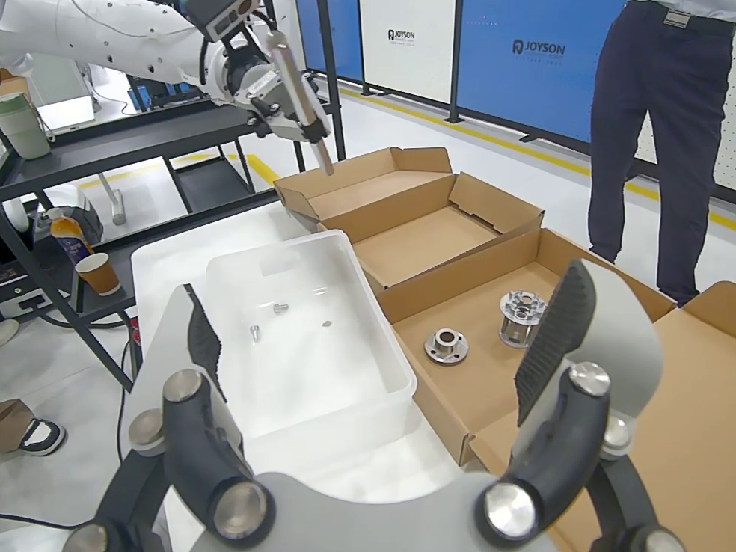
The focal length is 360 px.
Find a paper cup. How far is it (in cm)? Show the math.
Position in the image: (94, 268)
Endpoints: (88, 256), (108, 294)
Size in the image = sqrt((108 - 88)^2 + (294 - 256)^2) = 43 px
Physical size ≈ 11.0 cm
Depth = focal length * physical size / size in the image = 360 * 11.0 / 43 = 92.1 cm
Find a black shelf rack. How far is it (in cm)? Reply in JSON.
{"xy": [214, 191], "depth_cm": 174.4}
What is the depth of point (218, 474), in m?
0.06
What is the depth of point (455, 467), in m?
0.35
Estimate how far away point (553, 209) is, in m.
1.83
